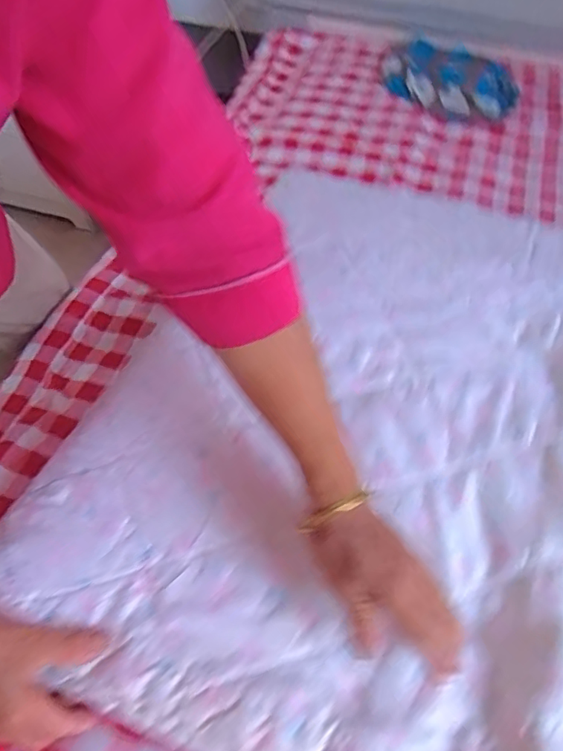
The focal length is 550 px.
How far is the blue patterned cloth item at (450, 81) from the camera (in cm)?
105.0
